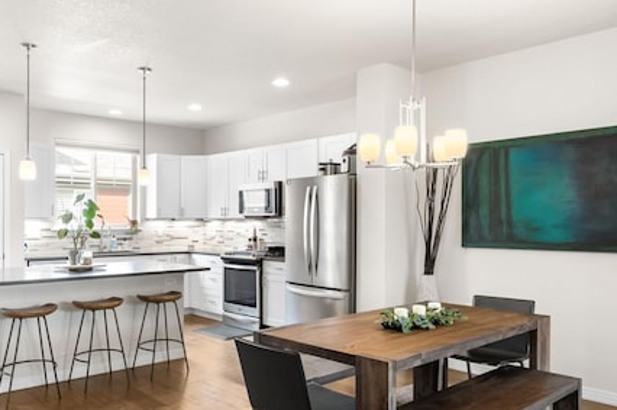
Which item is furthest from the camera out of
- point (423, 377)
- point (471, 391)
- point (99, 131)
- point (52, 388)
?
point (99, 131)

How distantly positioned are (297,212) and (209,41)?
1981 millimetres

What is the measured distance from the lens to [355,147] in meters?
5.24

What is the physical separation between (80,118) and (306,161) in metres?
3.21

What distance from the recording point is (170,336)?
508 cm

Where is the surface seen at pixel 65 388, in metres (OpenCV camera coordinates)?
(-1.96, 1.49, 4.23)

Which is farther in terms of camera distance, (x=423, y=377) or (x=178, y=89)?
(x=178, y=89)

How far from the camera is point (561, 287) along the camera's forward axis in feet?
13.5

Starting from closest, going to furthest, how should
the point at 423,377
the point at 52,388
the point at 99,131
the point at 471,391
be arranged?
the point at 471,391 → the point at 423,377 → the point at 52,388 → the point at 99,131

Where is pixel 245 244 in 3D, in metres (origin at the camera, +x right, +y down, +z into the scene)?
(-0.88, 0.55, 7.37)

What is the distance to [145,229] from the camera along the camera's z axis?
7.73 metres

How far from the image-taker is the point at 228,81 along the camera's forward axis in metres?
5.40

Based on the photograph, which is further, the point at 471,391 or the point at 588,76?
the point at 588,76

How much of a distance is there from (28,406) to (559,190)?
428 centimetres

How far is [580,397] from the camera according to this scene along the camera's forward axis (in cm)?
290

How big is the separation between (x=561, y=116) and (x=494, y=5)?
46.4 inches

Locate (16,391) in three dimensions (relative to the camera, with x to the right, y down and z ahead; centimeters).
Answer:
(-231, 148, 413)

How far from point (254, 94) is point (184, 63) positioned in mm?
1296

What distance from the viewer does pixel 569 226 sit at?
403 centimetres

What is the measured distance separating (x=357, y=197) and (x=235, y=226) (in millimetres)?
2993

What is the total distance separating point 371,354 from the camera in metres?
2.25

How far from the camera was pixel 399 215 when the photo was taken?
4833 millimetres

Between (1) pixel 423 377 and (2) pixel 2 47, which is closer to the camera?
(1) pixel 423 377
